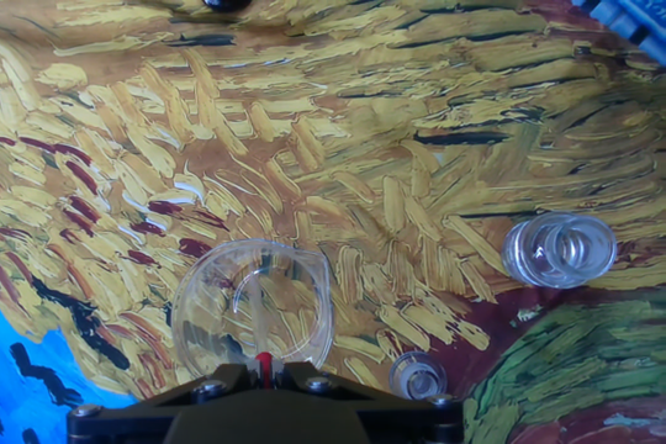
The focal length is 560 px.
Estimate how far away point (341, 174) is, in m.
0.402
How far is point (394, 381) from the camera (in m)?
0.382
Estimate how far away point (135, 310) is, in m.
0.407
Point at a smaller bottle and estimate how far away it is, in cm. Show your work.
Pixel: (560, 246)
Endpoints: (502, 250), (616, 250)
Size in the image = 616 - 502 = 114 px
True size ≈ 7.0 cm
Distance from the camera = focal length · true size / size in the image = 560 · 7.0 / 114 = 34.4 cm
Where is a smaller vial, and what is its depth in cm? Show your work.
Pixel: (417, 375)
Endpoints: (390, 375), (445, 375)
Size in the image = 445 - 390 = 55 px
True size ≈ 3.7 cm
Distance from the camera = focal length · true size / size in the image = 560 · 3.7 / 55 = 37.7 cm
